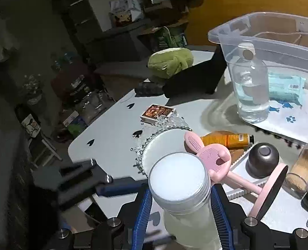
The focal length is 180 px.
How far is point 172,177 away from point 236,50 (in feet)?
0.781

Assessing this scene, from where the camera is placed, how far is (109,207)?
0.335m

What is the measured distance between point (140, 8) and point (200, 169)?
183.2 centimetres

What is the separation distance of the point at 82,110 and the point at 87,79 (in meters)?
0.418

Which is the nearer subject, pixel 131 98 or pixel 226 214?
pixel 226 214

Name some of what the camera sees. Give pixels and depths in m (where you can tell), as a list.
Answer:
- water bottle (250,89)
- card box (157,112): 0.475 m
- dark cup (263,158): 0.237 m
- pink bunny brush (209,155): 0.290 m
- toothpick jar (303,170): 0.195 m
- orange tube (226,139): 0.318 m

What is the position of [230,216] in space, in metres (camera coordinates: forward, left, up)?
(0.077, -0.039, -0.048)

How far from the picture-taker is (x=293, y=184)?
20.4cm

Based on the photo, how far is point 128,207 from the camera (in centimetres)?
9.1

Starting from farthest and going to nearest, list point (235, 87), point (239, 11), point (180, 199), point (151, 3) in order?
point (151, 3) → point (239, 11) → point (235, 87) → point (180, 199)

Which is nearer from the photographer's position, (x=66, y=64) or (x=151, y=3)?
(x=151, y=3)

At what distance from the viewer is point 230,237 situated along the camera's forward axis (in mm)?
63

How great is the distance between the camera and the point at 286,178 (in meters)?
0.215

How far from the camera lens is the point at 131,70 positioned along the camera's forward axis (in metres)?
1.531

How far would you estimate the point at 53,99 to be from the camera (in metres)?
2.303

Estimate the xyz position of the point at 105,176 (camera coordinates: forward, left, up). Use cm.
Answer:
(16.8, 5.0, -5.0)

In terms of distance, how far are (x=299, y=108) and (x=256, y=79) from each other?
0.160 m

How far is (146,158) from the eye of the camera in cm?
39.8
